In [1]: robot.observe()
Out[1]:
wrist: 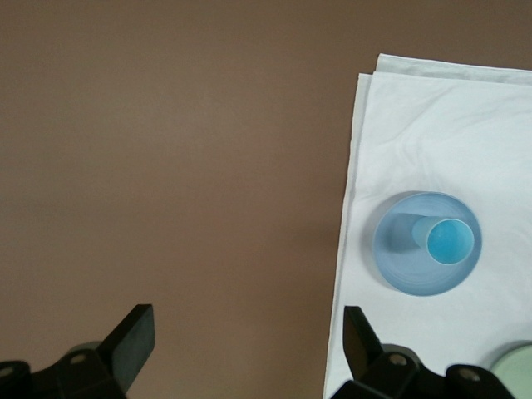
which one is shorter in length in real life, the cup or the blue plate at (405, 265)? cup
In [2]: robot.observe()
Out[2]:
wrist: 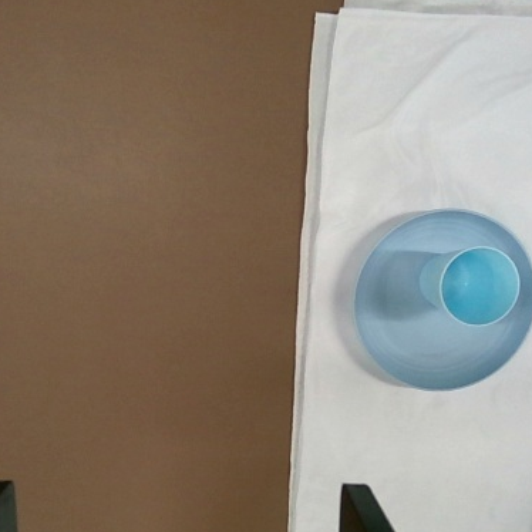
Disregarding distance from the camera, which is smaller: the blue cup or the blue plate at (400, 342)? blue cup
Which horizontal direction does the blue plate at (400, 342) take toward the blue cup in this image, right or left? right
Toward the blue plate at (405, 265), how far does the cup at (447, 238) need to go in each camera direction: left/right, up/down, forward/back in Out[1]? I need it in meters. 0.053 to the left / 0.055 down / 0.049 forward
